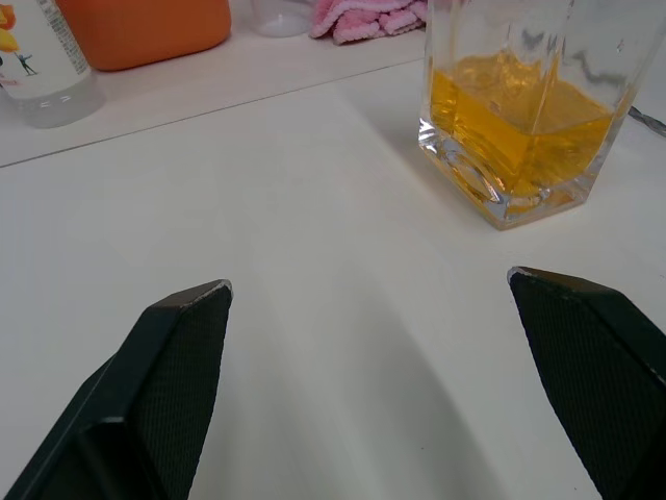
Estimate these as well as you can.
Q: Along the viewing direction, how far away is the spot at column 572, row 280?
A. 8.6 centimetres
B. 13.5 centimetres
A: A.
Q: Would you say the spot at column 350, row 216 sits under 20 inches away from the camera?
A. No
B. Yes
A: B.
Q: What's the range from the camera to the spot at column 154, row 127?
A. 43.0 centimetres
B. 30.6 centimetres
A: B.
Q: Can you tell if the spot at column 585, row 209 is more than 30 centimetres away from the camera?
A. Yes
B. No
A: B.
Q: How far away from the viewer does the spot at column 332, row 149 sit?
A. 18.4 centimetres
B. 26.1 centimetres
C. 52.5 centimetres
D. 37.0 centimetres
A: B.
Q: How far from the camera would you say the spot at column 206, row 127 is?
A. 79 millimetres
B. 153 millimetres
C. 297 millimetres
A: C.
